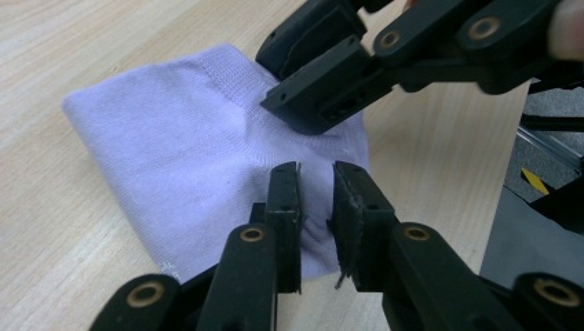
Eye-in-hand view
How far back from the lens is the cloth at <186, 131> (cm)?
Somewhere near 10.3 centimeters.
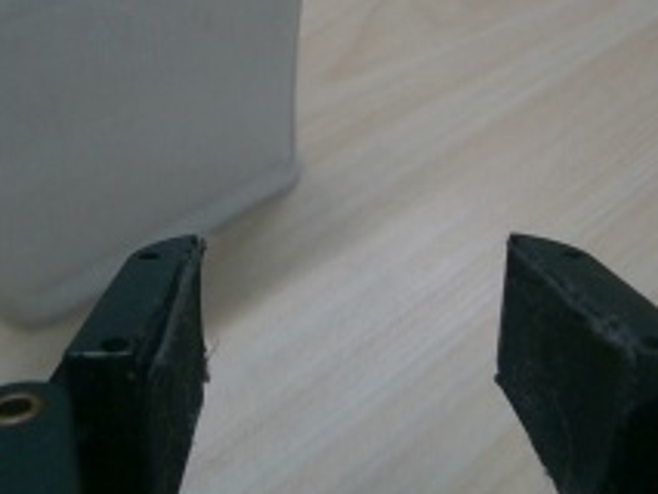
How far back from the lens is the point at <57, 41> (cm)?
Somewhere near 13.0 centimeters.
